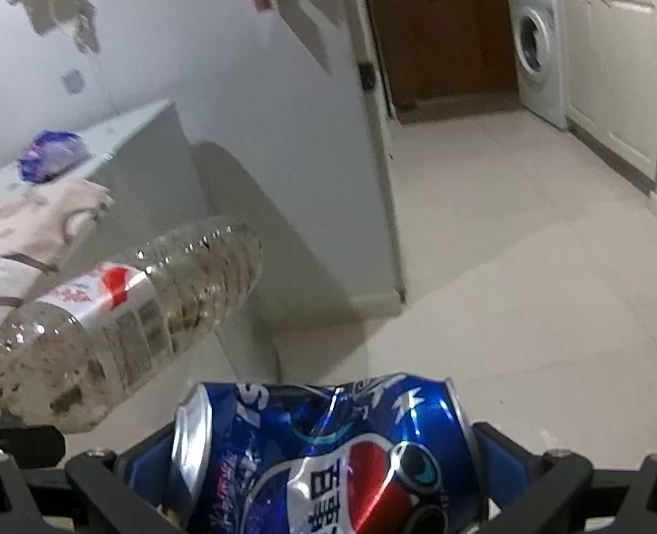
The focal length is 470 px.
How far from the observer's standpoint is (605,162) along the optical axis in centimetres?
186.4

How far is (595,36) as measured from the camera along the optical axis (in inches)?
63.74

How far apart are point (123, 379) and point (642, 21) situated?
1.857 metres

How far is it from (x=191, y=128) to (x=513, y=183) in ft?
4.435

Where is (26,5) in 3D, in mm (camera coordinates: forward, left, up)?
(841, 732, 663)

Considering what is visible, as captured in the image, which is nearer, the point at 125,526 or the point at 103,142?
the point at 125,526

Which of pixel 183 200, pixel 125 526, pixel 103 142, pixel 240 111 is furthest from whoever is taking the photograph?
pixel 240 111

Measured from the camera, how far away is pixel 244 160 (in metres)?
1.107

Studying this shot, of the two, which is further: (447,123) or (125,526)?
(447,123)

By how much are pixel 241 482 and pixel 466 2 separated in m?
3.195

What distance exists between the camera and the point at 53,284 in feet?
1.429

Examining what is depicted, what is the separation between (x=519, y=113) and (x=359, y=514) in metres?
2.903

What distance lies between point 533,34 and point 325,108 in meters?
1.928

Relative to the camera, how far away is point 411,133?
255.6 centimetres

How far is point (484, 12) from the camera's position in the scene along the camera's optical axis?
8.581ft

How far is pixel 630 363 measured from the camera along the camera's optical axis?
98.6 centimetres

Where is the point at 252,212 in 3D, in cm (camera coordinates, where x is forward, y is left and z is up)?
(118.2, 19.3, 14.1)

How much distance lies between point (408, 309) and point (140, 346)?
1170mm

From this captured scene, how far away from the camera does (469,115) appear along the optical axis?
2651 millimetres

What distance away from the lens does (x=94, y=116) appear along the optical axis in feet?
3.376

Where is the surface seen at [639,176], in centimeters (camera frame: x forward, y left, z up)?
(159.0, -126.0, 39.9)

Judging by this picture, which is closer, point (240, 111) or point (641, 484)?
point (641, 484)

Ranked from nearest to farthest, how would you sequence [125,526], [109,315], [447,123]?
[125,526], [109,315], [447,123]
